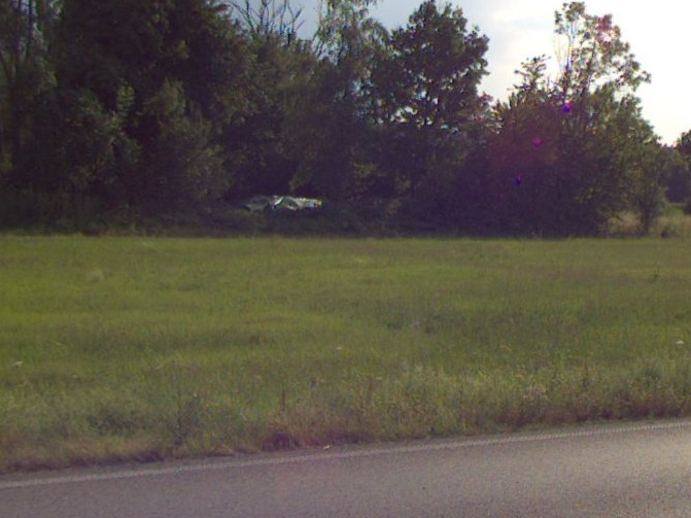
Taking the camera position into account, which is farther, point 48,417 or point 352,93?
point 352,93

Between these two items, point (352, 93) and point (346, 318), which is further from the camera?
point (352, 93)

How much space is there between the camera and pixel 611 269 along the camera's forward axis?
972 inches

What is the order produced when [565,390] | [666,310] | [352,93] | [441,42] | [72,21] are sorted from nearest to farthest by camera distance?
1. [565,390]
2. [666,310]
3. [72,21]
4. [352,93]
5. [441,42]

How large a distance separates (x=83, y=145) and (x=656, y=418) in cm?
3895

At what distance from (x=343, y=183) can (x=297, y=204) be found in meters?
9.20

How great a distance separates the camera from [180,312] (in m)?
15.7

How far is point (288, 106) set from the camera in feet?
198

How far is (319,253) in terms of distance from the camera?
2990cm

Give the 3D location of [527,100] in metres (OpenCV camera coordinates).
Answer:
(10.27, -8.56, 55.93)

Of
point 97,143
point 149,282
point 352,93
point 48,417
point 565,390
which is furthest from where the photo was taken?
point 352,93

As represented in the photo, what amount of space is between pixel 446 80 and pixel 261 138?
1664cm

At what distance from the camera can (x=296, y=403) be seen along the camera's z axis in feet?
26.5

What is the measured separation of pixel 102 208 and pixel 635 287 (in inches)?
1082

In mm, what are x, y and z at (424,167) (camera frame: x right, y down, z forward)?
(4255, -4642, 53319)

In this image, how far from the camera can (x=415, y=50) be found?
58335 millimetres

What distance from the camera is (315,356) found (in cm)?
1203

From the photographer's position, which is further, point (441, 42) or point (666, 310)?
point (441, 42)

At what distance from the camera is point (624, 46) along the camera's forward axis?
58.7 meters

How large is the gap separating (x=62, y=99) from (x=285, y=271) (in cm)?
2348

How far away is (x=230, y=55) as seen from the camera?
53.0 meters

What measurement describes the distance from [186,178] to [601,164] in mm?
26423

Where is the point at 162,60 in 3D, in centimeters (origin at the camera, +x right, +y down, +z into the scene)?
(-915, -973, 5294)
